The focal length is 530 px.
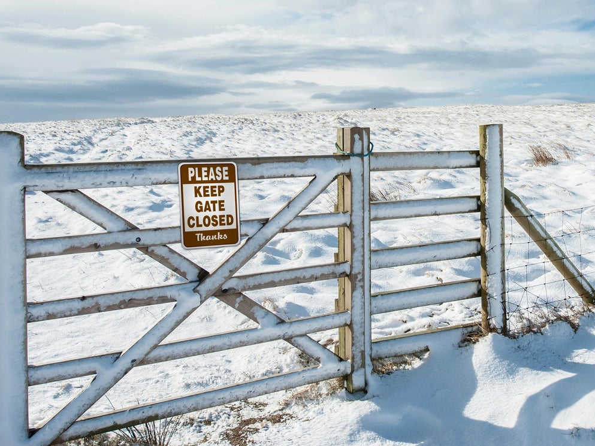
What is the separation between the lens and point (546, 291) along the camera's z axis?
502 cm

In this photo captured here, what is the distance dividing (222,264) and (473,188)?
6818 millimetres

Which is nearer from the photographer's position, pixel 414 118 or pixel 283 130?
pixel 283 130

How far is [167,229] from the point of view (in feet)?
9.55

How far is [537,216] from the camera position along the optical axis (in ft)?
24.1

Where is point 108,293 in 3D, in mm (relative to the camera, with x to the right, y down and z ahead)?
(-1038, 389, 2902)

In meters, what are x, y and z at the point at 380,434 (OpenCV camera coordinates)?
(0.48, 1.24, 3.09)

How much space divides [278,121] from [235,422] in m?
17.2

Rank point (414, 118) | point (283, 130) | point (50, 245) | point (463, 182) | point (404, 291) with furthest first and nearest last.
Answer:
point (414, 118) > point (283, 130) > point (463, 182) > point (404, 291) > point (50, 245)

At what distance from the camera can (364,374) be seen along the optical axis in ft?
11.6

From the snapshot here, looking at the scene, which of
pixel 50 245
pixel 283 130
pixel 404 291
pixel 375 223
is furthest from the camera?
pixel 283 130

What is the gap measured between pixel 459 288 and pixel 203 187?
7.16 ft

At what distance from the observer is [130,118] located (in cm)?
2176

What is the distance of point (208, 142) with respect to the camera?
48.9ft

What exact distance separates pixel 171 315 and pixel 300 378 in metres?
0.97

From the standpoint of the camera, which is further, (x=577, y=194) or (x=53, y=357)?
(x=577, y=194)

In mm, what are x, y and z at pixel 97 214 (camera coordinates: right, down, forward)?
(-1052, -47, 2781)

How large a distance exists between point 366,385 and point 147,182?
196 cm

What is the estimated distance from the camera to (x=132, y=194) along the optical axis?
9342 mm

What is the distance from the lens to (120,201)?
8.80 metres

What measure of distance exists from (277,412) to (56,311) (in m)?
1.52

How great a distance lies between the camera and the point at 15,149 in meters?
2.63

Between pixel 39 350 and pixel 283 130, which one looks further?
pixel 283 130
